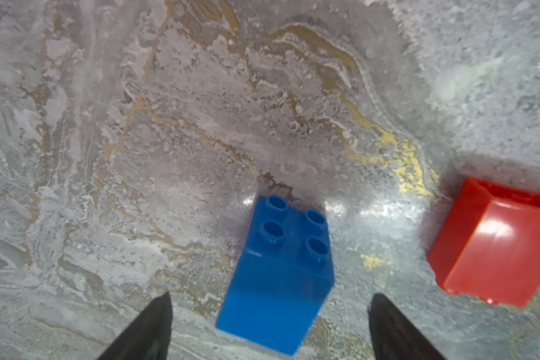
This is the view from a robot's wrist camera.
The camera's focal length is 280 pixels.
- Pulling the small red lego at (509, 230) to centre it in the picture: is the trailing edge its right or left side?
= right
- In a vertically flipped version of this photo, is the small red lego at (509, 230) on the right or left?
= right
